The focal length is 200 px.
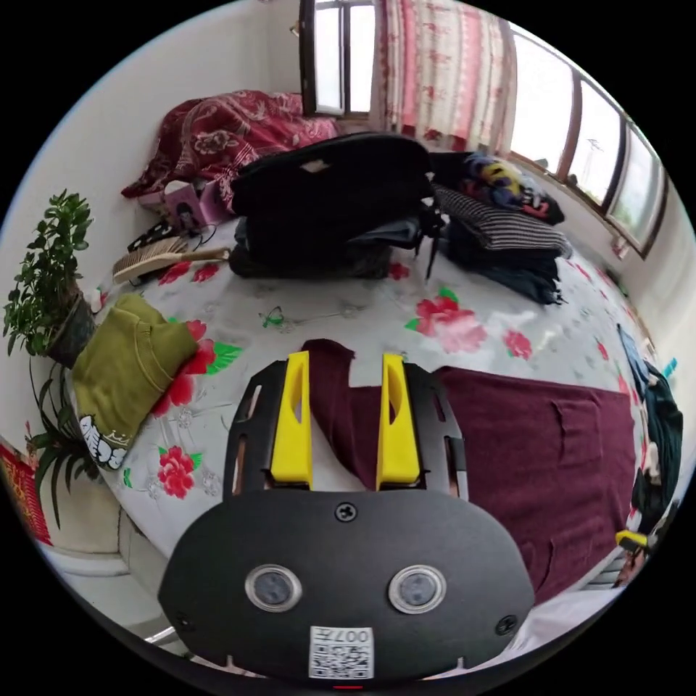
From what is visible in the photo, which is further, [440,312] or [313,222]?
[440,312]

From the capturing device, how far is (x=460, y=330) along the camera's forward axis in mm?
437

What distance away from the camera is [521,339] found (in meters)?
0.43

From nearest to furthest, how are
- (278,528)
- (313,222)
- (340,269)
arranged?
1. (278,528)
2. (313,222)
3. (340,269)

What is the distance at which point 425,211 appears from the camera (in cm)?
33.3

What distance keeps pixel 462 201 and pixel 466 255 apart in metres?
0.18

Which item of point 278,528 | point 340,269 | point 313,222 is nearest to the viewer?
point 278,528

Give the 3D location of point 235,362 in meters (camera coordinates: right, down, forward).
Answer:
(-0.237, 0.018, 0.380)

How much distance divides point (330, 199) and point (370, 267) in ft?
0.65

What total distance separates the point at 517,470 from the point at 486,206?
66.6 centimetres

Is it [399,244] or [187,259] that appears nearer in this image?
[399,244]

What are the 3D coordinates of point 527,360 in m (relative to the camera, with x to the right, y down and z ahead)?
(0.440, 0.018, 0.397)

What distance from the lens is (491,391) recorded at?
344 mm

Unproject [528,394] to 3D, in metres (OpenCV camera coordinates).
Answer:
(0.385, 0.088, 0.337)

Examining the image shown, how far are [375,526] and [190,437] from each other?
416 millimetres

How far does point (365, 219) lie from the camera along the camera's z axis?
33.4cm

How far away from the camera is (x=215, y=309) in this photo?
0.45 metres

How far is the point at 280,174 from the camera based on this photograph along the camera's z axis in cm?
26.4

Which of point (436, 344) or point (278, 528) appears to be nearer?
point (278, 528)

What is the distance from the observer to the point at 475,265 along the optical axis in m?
0.55

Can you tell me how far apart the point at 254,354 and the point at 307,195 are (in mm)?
321

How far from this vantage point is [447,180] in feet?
1.63

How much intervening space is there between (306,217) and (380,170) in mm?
158
